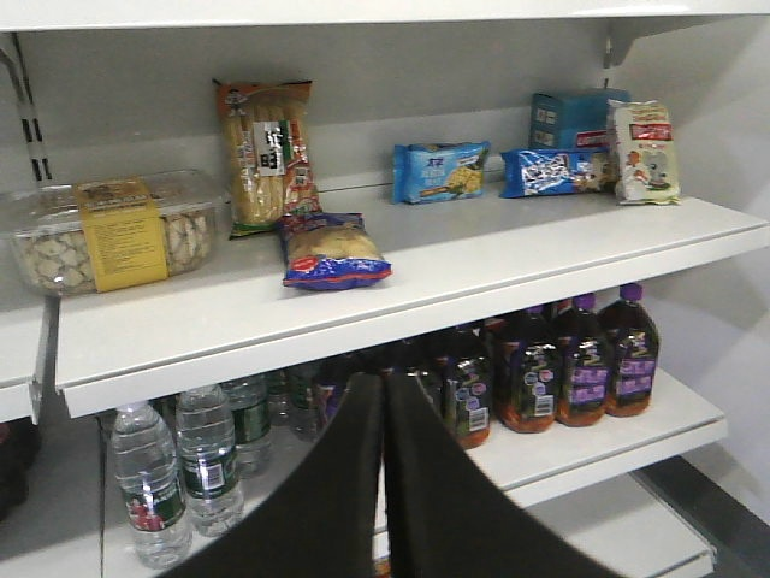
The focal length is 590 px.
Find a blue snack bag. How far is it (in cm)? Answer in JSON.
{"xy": [431, 174], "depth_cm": 87.5}
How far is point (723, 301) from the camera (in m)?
1.101
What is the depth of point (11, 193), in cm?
67.6
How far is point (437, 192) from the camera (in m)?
0.900
